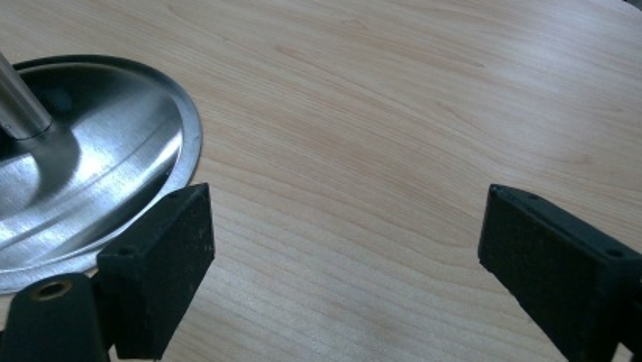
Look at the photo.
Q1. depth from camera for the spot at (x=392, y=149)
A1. 7.6 inches.

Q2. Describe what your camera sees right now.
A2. You are looking down at a light surface with a wood-grain pattern. A shiny, round metal piece with a rod rising from it is at the left, partly cut off by the edge of the view. Black gripper fingers show at the lower left and lower right, with nothing between them but the bare surface.

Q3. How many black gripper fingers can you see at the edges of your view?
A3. There are two black gripper fingers in view.

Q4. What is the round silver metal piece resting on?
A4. The light wood-grain surface.

